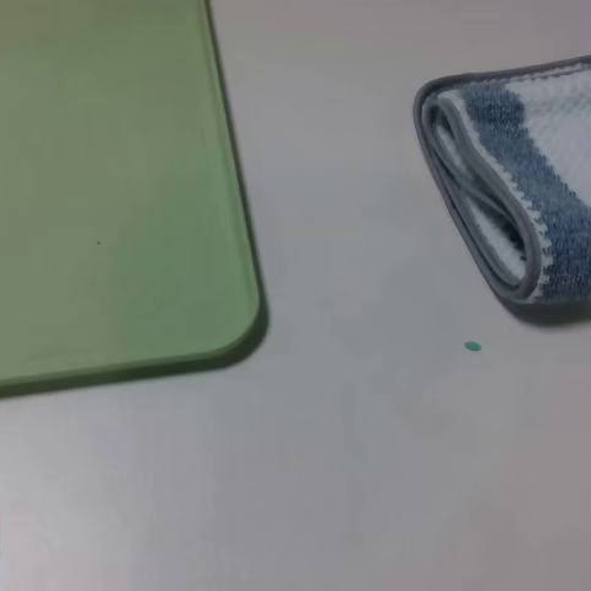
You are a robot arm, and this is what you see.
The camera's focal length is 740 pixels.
The towel at (542,153): left or right of the hand?
=> right
How far does the TCP still need to travel forward to reach the level of the towel at (542,153)?
=> 0.335 meters
